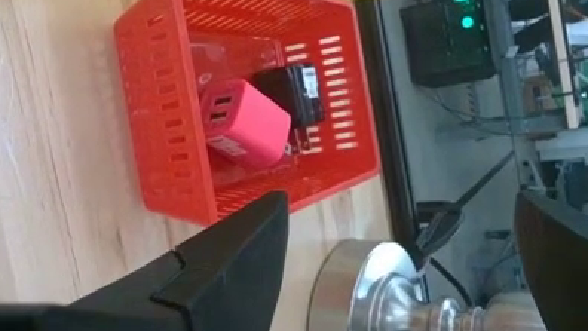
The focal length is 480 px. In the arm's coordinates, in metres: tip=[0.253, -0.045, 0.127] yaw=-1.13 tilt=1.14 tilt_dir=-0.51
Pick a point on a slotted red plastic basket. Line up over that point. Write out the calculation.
Slotted red plastic basket: at (325, 79)
Where the gripper would land: (35, 210)
Gap right in the image ≈ 0.155 m
Gap up in the image ≈ 0.089 m
Image right, in the arm's axes = (cos(yaw), sin(yaw)) = (cos(-1.13), sin(-1.13)) = (0.427, -0.904)
Image up, in the arm's axes = (-sin(yaw), cos(yaw)) = (0.904, 0.427)
Move = gap right × image right + gap up × image up = 0.155 × (0.427, -0.904) + 0.089 × (0.904, 0.427) = (0.147, -0.102) m
Goal = tip + move = (0.253, -0.045) + (0.147, -0.102) = (0.400, -0.147) m
Distance to move = √(0.147² + (-0.102)²) = 0.179 m
Already lined up (within 0.02 m)? 0.179 ≥ 0.02, so no
